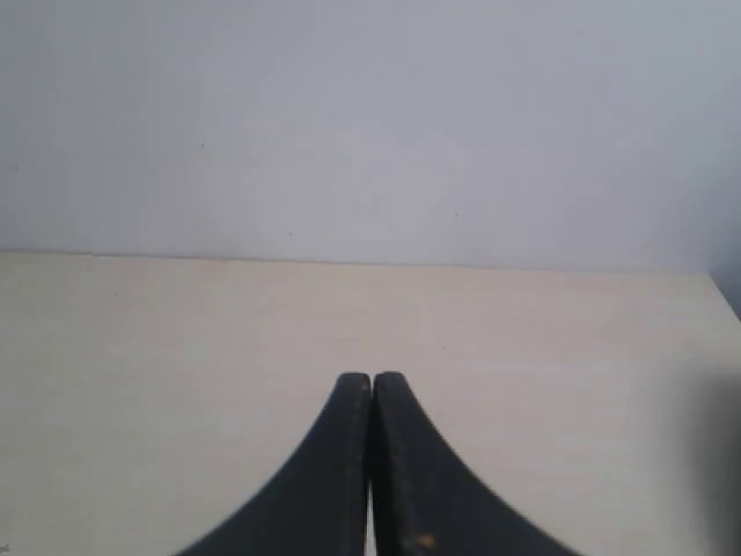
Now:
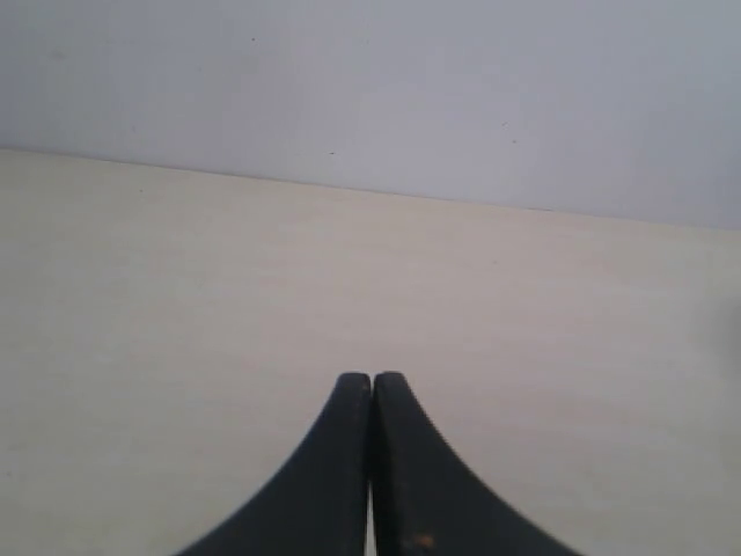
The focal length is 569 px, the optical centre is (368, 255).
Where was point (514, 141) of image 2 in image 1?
[463, 220]
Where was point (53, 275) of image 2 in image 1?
[65, 421]
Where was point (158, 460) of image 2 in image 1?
out of view
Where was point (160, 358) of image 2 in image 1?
[173, 509]
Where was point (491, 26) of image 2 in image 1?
[431, 134]
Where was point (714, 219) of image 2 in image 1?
[647, 265]
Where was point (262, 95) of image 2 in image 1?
[226, 199]
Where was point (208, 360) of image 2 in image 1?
[214, 505]
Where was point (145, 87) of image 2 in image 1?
[114, 199]
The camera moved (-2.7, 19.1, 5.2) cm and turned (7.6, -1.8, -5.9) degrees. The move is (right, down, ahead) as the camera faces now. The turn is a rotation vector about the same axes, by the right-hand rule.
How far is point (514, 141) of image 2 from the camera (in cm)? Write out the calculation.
In image 1: (463, 220)
Lens distortion: small
Corrected for the turn = (463, 220) rotated by (-7.6, 1.8, 5.9) degrees = (481, 306)
Parallax in y = 306 − 141 = 165 px
Pixels from centre = 306 − 255 = 51 px
Depth = (focal length × move down − pixels from centre × move ahead) / parallax = (569 × 19.1 − 51 × 5.2) / 165 = (10867.9 − 265.2) / 165 = 10602.7 / 165 = 64.3 cm
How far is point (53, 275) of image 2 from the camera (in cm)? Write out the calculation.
In image 1: (65, 421)
Lens distortion: small
Corrected for the turn = (65, 421) rotated by (-7.6, 1.8, 5.9) degrees = (55, 470)
Parallax in y = 470 − 275 = 195 px
Pixels from centre = 470 − 255 = 215 px
Depth = (focal length × move down − pixels from centre × move ahead) / parallax = (569 × 19.1 − 215 × 5.2) / 195 = (10867.9 − 1118) / 195 = 9749.9 / 195 = 50.0 cm
